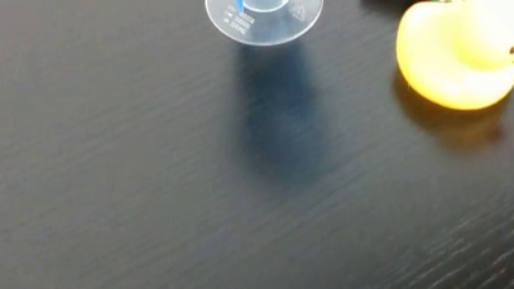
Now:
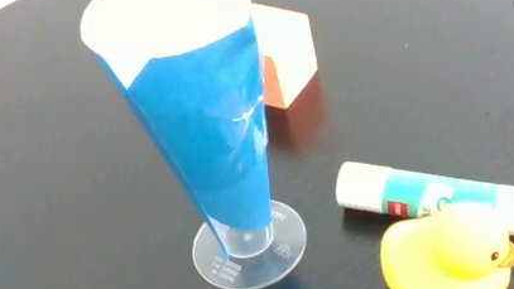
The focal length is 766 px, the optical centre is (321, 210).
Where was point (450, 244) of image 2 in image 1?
[471, 31]
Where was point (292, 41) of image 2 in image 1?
out of view
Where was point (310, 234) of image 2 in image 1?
[327, 0]
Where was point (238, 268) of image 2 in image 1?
[251, 20]
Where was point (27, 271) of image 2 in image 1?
out of view
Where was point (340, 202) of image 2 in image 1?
out of view
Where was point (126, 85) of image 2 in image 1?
out of view
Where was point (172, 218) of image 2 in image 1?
out of view
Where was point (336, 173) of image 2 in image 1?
out of view
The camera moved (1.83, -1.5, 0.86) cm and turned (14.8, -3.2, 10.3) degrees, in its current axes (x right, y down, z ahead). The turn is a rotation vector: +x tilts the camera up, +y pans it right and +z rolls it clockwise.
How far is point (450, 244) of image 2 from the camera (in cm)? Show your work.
Match in image 1: (471, 31)
Lens distortion: small
Without the rotation = (471, 31) rotated by (-14.8, 3.2, -10.3) degrees = (494, 203)
Disparity in x = 494 - 450 = 44 px
Pixels from centre = 494 - 321 = 173 px
Depth = (focal length · move right - pixels from centre · move ahead) / disparity = (766 · 1.83 - 173 · 0.86) / 44 = (1401.78 - 148.78) / 44 = 1253 / 44 = 28.5 cm
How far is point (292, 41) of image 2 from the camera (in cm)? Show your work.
Match in image 1: out of view, so can't triangulate
Depth ≈ 38.7 cm
